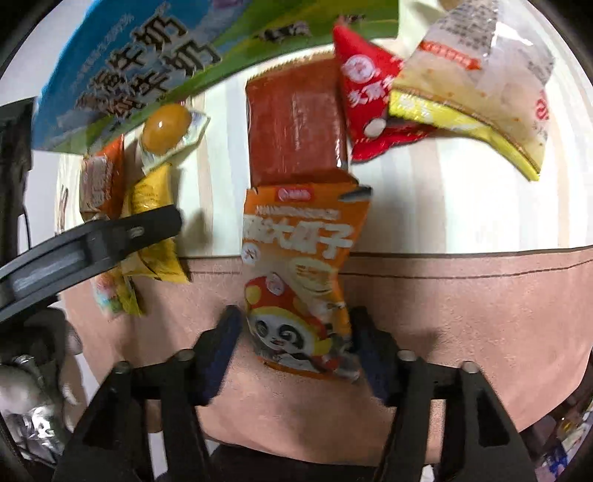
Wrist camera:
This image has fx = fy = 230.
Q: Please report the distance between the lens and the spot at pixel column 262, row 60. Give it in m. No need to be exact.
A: 0.12 metres.
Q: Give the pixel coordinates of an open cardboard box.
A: No open cardboard box in view, so I can't say.
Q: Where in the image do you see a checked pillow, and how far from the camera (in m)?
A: I can't find the checked pillow in this picture.
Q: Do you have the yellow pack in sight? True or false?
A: True.
